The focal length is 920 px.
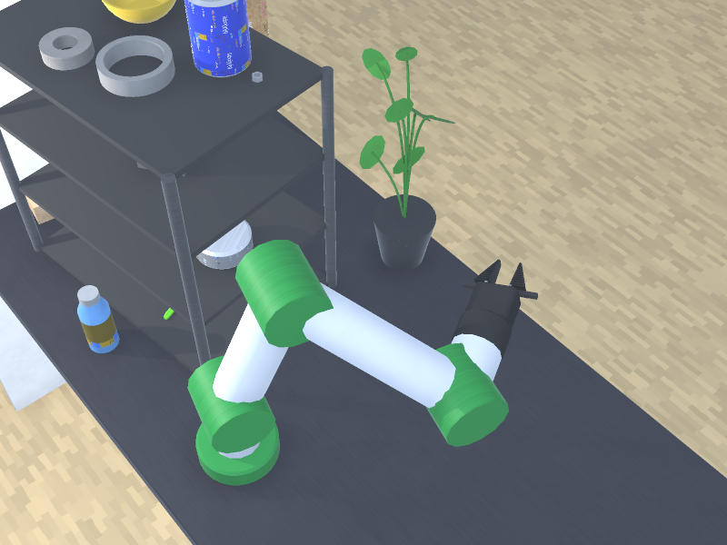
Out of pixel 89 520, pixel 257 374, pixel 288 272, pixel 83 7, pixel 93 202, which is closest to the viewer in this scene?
pixel 288 272

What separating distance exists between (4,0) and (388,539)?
1.195 metres

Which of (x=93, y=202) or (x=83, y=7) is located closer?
(x=83, y=7)

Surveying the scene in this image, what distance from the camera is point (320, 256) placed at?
1.539 meters

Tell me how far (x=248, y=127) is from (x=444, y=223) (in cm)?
178.4

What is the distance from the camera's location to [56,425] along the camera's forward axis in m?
2.367

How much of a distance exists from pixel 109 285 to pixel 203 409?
0.396 m

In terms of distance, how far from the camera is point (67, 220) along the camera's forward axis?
1.381m

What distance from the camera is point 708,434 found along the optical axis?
2.373m

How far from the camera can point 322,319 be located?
107.1cm

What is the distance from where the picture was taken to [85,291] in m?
1.333

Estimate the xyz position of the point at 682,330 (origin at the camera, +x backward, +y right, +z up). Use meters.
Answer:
(-2.593, 0.899, -0.163)

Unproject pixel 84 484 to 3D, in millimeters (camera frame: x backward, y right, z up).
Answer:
(-2260, -688, -522)

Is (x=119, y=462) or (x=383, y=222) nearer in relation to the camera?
(x=383, y=222)

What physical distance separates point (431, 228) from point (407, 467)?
15.23 inches

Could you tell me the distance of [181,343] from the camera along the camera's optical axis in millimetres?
1407

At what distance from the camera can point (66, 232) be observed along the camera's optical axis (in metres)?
1.556

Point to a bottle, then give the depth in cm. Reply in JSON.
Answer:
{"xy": [96, 320], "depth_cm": 134.5}
